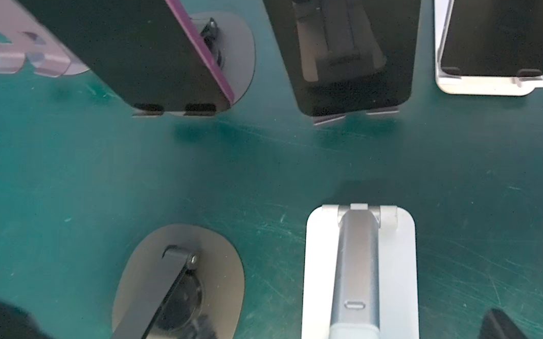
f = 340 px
(1) Are the camera and the spot at (183, 124) separated by more than 400 millimeters?
Solution: no
(2) Are the camera and the spot at (534, 117) separated by more than 480 millimeters?
Solution: no
(3) Are the camera and the spot at (227, 122) separated by more than 100 millimeters?
Solution: yes
(4) Are the camera and the spot at (59, 265) separated by more than 110 millimeters?
Solution: yes
(5) Are the camera and the spot at (72, 34) separated by more than 120 millimeters?
Solution: yes
